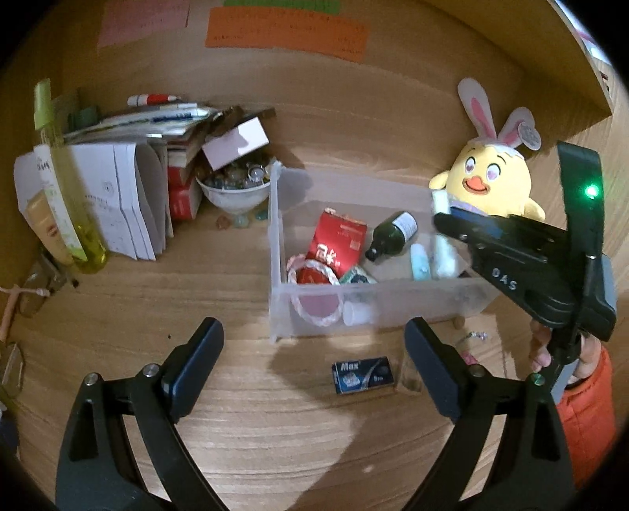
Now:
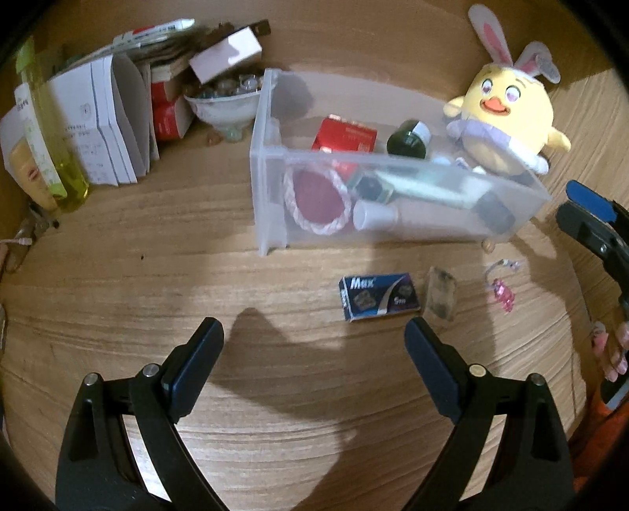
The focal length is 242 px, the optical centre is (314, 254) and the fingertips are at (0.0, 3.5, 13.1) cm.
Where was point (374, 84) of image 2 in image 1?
[367, 178]
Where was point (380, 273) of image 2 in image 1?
[364, 357]
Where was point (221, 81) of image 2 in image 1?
[232, 171]
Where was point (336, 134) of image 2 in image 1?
[331, 231]
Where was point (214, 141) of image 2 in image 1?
[223, 226]
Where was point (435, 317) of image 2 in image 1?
[405, 389]
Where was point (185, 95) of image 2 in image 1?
[197, 178]
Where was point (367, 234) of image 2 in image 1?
[355, 326]
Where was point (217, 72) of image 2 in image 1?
[228, 161]
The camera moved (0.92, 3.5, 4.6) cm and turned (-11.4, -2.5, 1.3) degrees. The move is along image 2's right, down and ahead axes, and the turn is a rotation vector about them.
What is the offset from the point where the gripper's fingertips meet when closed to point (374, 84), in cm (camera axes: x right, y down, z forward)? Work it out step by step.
Same point in image 1: (367, 178)
Lens distortion: too large to triangulate
Estimated depth ≈ 20.0 cm
Right of the camera ≈ 6.3 cm
Down from the camera ≈ -17.6 cm
Offset = (right, down, depth) − fingertips = (6.3, -17.6, 20.0) − (0.0, 3.5, 13.1) = (6.3, -21.1, 6.9) cm
Between the fingers? no
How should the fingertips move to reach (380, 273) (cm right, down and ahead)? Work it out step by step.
Same point in image 1: (364, 357)
Lens distortion: too large to triangulate
Estimated depth ≈ 16.1 cm
Right of the camera = (x − centre x) × depth ÷ focal length = (380 − 314) × 16.1 ÷ 242 = 4.4 cm
Down from the camera = (y − centre y) × depth ÷ focal length = (273 − 254) × 16.1 ÷ 242 = 1.3 cm
Offset = (right, down, depth) − fingertips = (4.4, 1.3, 16.1) − (0.0, 3.5, 13.1) = (4.4, -2.2, 3.0) cm
Between the fingers? no
